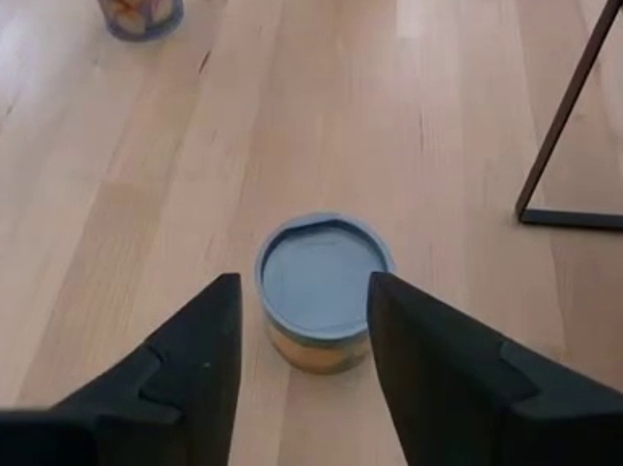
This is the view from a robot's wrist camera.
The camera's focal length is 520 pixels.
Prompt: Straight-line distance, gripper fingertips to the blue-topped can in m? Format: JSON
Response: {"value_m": 0.133}

